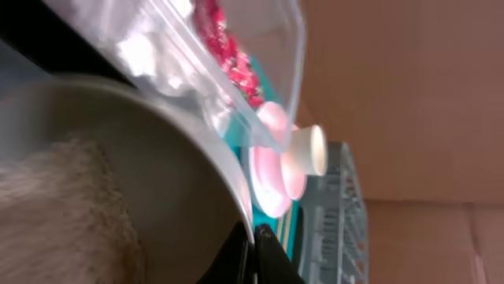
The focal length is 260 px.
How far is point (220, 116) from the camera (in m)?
0.233
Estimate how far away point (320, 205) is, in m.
0.513
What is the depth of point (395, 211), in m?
1.119
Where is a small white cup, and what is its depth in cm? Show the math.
Pixel: (307, 151)
Endpoints: (306, 128), (306, 173)
Size in pixels = 173 − 128 = 45 px
True size ≈ 6.6 cm
Distance from the camera = focal length × true size ÷ size in pixels = 260 × 6.6 ÷ 45 = 38.1 cm
